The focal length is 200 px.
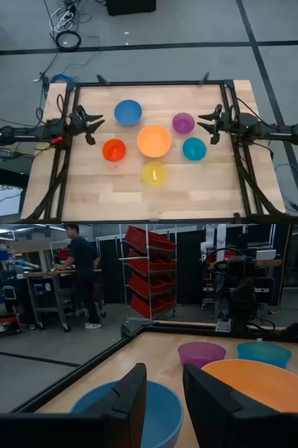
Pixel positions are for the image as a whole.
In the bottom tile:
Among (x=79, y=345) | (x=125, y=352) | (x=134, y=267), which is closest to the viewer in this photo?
(x=125, y=352)

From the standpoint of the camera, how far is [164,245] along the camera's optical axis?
11.180 feet

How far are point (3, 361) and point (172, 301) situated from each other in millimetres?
2789

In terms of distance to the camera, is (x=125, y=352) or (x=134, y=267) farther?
(x=134, y=267)

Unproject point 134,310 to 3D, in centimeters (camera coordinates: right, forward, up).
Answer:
(-27.1, 373.4, 46.6)

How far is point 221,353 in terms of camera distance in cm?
52.4

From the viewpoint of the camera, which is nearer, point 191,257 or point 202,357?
point 202,357

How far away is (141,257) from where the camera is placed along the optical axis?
297.3 centimetres

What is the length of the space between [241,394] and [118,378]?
44.1 centimetres

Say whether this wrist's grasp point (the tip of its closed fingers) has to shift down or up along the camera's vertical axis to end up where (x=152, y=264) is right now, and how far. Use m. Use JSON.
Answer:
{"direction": "up", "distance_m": 1.126}

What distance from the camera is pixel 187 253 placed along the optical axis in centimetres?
411.8

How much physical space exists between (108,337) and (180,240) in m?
2.565

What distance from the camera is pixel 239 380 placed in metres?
0.397

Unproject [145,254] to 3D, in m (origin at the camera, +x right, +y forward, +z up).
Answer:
(-0.062, 3.067, 1.245)

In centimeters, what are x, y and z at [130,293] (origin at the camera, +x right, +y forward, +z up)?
(-33.6, 369.8, 78.0)

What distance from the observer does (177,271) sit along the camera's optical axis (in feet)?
13.929

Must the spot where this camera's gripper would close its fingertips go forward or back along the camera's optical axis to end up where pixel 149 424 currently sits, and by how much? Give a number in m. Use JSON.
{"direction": "forward", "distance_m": 0.211}

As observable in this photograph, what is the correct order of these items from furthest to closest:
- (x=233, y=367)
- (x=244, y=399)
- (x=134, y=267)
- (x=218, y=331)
1. (x=134, y=267)
2. (x=218, y=331)
3. (x=233, y=367)
4. (x=244, y=399)

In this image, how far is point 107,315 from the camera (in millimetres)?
4452

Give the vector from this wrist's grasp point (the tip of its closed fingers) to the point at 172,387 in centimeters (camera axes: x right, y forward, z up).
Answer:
(4.3, 33.6, -9.3)

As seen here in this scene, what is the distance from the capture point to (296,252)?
15.501 ft

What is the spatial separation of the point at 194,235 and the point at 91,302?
248.2 cm

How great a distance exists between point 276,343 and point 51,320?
439.5 cm

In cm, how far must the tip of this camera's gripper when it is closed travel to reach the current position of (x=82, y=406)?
22.3

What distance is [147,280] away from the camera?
10.095 ft

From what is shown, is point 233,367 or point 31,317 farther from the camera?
point 31,317

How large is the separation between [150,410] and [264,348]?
0.366 meters
